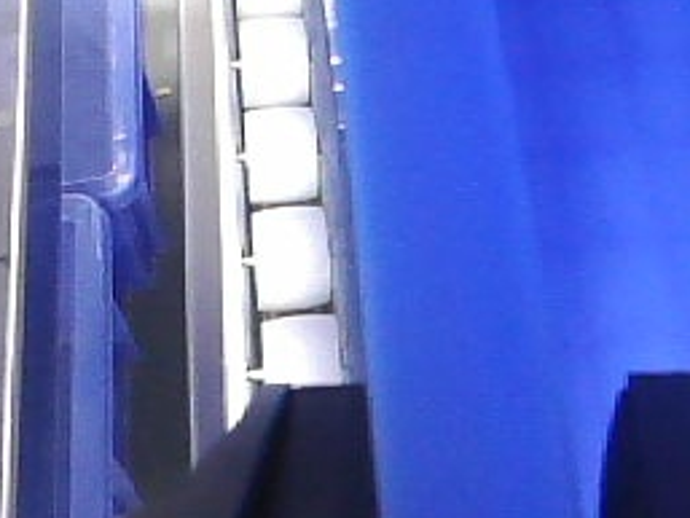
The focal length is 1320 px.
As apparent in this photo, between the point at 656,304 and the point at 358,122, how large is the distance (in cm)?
17.3

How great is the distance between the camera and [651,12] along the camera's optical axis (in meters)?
0.303

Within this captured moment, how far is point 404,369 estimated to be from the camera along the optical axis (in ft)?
0.337

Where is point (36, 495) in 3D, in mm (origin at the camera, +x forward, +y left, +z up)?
(365, 78, -59)

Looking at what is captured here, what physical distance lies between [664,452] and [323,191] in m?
0.293

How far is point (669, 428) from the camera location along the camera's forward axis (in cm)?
9.9

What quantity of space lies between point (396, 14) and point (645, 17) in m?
0.193

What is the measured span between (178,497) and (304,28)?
0.303 meters

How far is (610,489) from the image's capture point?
0.347 feet

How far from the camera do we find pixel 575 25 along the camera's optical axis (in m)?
0.305

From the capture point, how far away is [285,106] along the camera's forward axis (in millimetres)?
412

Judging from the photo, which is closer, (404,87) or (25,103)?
(404,87)

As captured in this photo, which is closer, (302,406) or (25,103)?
(302,406)

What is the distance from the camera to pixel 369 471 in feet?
0.335

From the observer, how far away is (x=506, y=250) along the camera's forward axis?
0.111 m

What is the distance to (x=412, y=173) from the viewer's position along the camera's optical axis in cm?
11.6

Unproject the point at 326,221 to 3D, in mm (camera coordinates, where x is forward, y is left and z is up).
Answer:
(382, 5, 11)

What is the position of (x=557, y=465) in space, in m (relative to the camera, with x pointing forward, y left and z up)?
(0.098, -0.015, -0.015)

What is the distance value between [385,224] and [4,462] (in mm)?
258

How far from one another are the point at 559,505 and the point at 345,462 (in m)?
0.017
